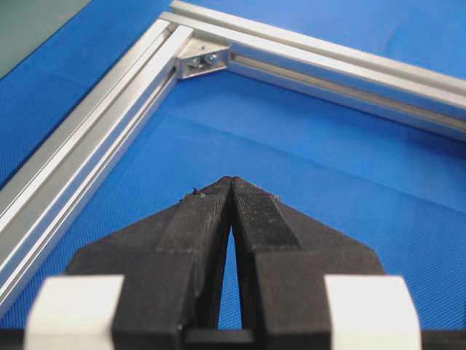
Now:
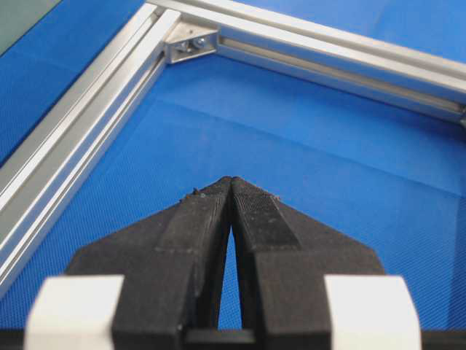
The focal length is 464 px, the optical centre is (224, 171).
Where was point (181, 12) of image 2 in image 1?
[193, 29]
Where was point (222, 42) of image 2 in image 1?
[233, 59]
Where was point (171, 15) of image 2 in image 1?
[183, 31]
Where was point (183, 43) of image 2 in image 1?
[194, 59]
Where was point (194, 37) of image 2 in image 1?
[205, 53]
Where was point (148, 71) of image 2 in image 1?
[160, 85]
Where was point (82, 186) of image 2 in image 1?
[92, 198]
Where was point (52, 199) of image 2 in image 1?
[62, 210]
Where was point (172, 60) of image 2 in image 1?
[183, 76]
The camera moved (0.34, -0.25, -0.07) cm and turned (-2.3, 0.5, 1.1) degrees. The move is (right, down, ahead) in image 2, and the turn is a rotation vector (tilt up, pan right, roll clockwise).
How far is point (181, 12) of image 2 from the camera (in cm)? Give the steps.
In image 1: (193, 29)
Lens distortion: small
Without the rotation = (193, 29) rotated by (2.3, -0.5, -1.1) degrees = (186, 9)
Disparity in x = 186 - 181 = 5 px, too small to triangulate
Depth: about 32.8 cm
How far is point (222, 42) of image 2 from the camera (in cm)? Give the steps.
In image 1: (233, 59)
Lens distortion: small
Without the rotation = (233, 59) rotated by (2.3, -0.5, -1.1) degrees = (227, 39)
Disparity in x = 227 - 222 = 5 px, too small to triangulate
Depth: about 33.9 cm
